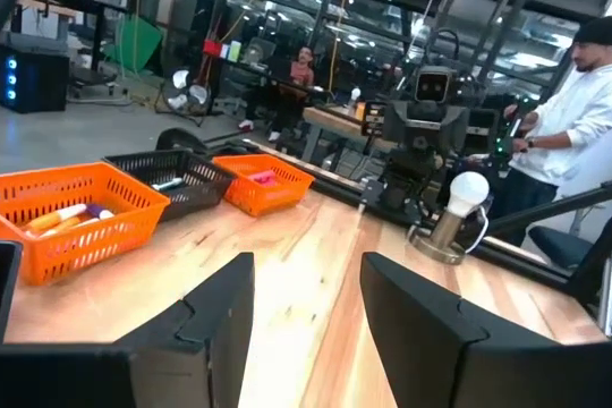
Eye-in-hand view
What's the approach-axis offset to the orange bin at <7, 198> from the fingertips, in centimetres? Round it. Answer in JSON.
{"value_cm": 23}
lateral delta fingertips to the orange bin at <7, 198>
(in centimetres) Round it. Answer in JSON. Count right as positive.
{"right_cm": -27}
